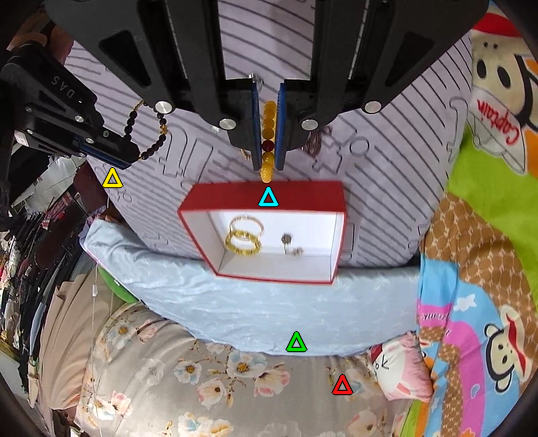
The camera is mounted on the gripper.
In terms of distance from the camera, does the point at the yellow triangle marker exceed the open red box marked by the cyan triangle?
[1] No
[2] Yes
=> [2]
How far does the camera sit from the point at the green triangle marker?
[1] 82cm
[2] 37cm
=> [1]
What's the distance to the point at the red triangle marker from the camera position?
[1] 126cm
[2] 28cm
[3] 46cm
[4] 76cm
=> [4]
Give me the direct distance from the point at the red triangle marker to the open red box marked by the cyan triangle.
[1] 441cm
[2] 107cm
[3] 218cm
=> [2]
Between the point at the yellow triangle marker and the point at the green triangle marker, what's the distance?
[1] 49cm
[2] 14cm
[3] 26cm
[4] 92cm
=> [4]
